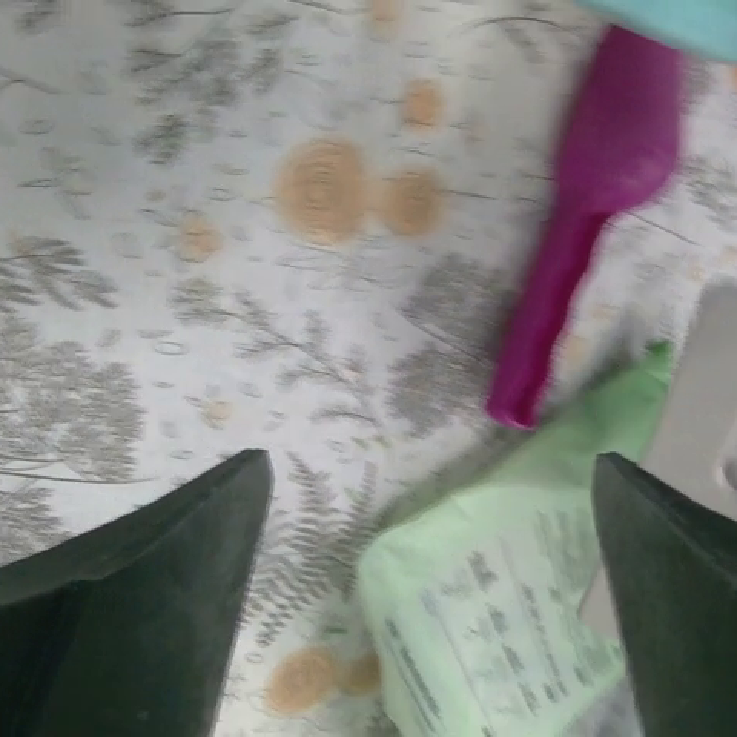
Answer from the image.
gap between jaw tips and the purple scoop (m)?
roughly 0.205 meters
